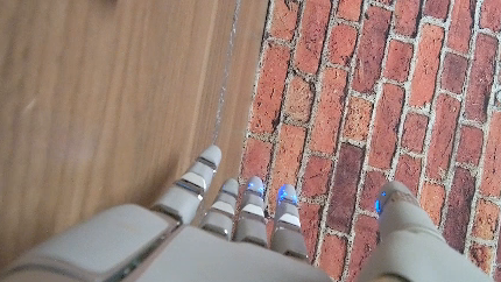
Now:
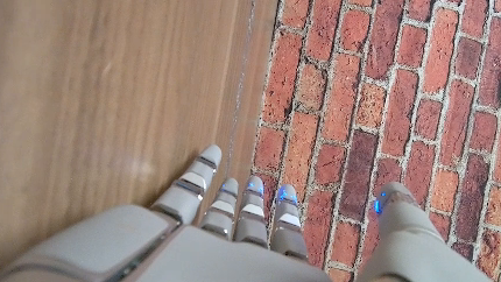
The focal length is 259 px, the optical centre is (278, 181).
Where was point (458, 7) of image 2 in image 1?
[444, 23]
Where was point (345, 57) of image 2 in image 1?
[332, 71]
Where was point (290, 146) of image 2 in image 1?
[278, 157]
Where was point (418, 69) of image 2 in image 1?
[405, 83]
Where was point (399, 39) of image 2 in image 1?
[385, 53]
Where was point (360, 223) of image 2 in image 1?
[347, 235]
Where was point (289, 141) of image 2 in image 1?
[276, 153]
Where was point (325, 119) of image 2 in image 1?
[313, 131]
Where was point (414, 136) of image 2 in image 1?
[400, 149]
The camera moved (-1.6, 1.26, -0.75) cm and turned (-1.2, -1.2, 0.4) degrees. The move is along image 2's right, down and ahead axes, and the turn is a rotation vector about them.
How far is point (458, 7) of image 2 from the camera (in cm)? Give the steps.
In image 1: (444, 23)
Lens distortion: small, but non-square pixels can throw off triangulation
Depth by eye ~ 58.3 cm
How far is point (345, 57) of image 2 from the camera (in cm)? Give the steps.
In image 1: (332, 71)
Lens distortion: small, but non-square pixels can throw off triangulation
Depth by eye ~ 56.9 cm
